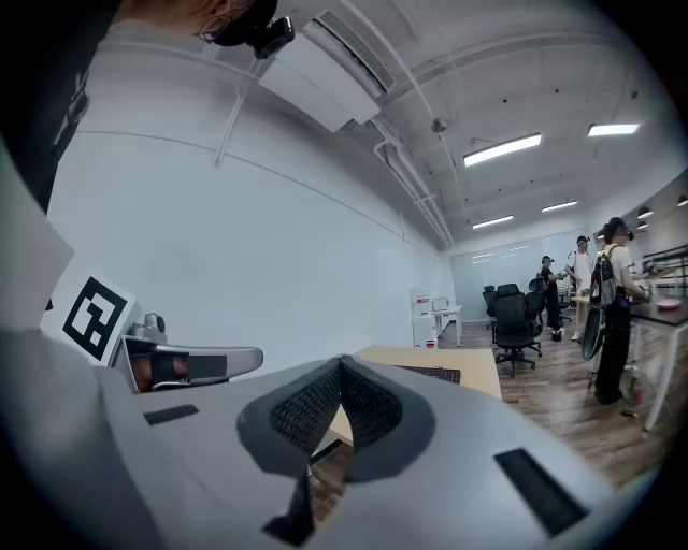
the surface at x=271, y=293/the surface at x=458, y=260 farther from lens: The surface at x=458, y=260
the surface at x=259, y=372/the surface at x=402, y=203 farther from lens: The surface at x=402, y=203
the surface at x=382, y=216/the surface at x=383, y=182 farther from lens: The surface at x=383, y=182
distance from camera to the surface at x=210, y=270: 0.65 m
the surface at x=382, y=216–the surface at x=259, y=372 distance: 2.11 m
